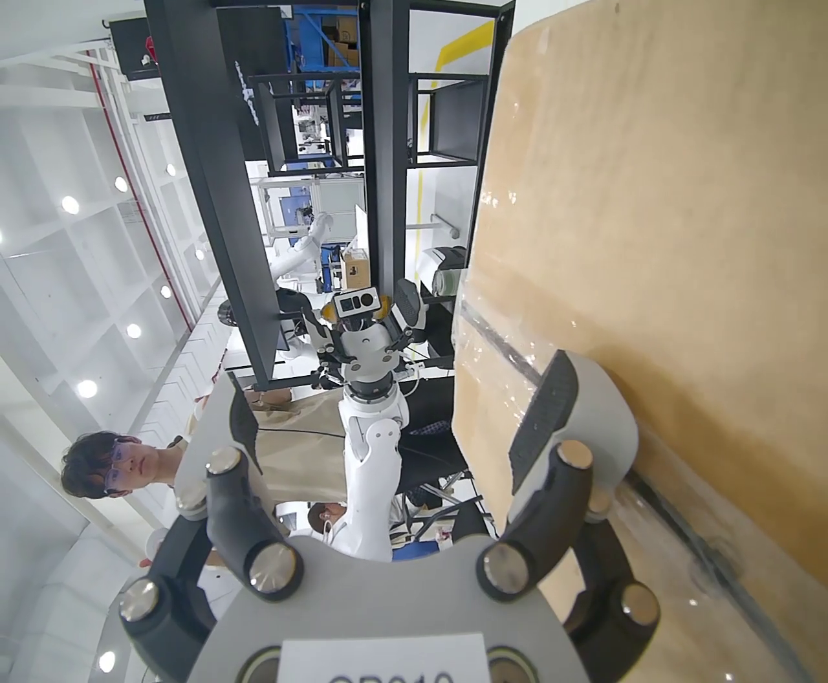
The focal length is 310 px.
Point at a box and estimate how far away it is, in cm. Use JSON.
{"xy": [354, 259], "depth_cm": 172.2}
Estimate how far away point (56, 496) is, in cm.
305.8
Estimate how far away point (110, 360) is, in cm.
380.6
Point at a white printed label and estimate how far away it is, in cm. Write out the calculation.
Position in the image: (429, 658)
Edge pixels: (280, 658), (486, 658)
Size in the image = 486 - 280 = 206 px
Physical size ~ 3.0 cm
Distance = focal length * physical size / size in the image = 310 * 3.0 / 206 = 4.5 cm
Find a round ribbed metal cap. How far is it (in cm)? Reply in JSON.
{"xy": [139, 601], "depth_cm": 5.6}
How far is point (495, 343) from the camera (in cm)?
16.4
